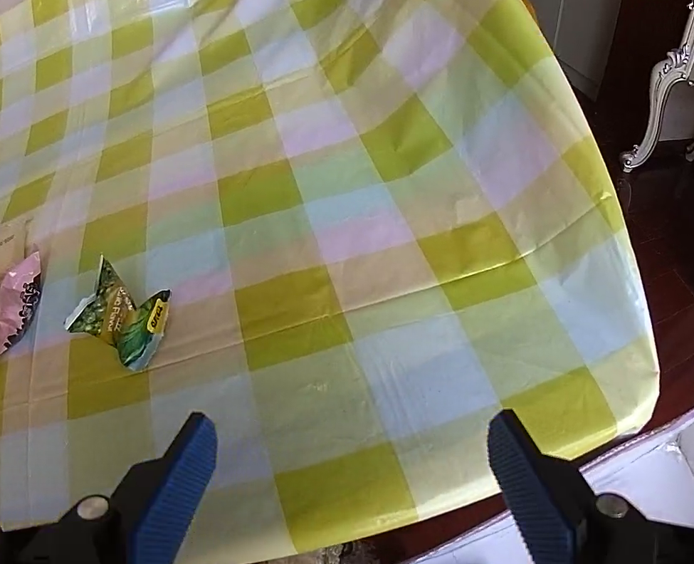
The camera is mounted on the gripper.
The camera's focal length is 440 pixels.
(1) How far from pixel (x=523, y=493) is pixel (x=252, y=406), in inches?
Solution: 6.0 in.
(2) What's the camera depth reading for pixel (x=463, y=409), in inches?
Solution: 7.9 in.
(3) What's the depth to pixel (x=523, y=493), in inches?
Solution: 3.3 in.
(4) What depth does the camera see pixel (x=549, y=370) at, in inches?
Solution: 8.2 in.
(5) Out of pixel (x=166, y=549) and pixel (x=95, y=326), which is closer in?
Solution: Pixel (x=166, y=549).
